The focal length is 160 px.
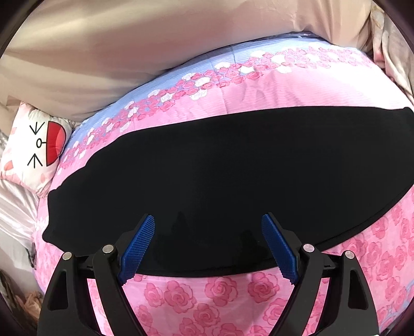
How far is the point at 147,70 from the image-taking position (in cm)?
37.9

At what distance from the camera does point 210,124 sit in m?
0.22

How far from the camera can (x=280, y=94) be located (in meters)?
0.23

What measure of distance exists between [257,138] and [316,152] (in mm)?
76

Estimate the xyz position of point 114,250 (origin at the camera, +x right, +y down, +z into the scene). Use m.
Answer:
(-0.050, 0.041, 0.067)

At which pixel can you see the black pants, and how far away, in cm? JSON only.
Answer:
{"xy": [220, 181], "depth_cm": 17.5}

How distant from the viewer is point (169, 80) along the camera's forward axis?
0.38 m

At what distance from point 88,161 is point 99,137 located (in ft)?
0.43

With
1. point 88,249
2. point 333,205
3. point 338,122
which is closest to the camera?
point 333,205

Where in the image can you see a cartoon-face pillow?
(36, 149)

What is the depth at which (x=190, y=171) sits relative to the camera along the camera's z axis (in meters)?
0.19

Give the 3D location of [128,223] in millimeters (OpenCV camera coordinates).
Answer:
(-107, 67, 187)

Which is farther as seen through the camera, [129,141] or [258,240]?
[129,141]

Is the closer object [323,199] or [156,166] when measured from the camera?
[323,199]

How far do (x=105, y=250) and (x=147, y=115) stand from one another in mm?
325

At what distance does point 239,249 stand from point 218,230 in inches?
1.16

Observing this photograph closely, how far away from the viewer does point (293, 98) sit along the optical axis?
0.21m

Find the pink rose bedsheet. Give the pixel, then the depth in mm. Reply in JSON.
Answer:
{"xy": [207, 297], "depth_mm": 128}

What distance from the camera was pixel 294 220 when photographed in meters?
0.13

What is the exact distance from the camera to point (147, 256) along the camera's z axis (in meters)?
0.16
